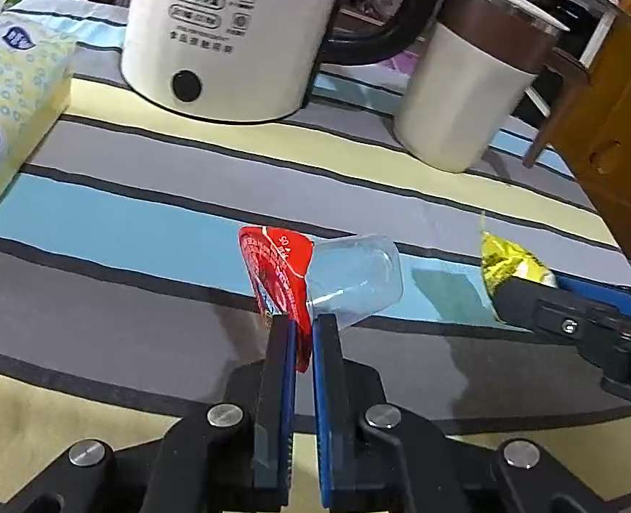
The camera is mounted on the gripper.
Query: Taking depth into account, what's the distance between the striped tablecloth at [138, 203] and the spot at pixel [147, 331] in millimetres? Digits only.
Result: 71
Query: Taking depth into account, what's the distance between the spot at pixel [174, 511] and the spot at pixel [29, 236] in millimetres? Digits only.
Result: 155
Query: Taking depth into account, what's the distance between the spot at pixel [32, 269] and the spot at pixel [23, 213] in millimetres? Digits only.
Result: 34
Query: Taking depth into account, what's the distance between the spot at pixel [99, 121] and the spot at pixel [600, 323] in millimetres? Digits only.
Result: 263
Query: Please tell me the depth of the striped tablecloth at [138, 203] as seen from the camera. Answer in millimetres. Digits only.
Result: 200
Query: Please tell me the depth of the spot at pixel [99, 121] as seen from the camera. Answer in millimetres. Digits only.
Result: 230
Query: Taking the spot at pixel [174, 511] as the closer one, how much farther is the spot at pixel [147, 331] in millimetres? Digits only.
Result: 102
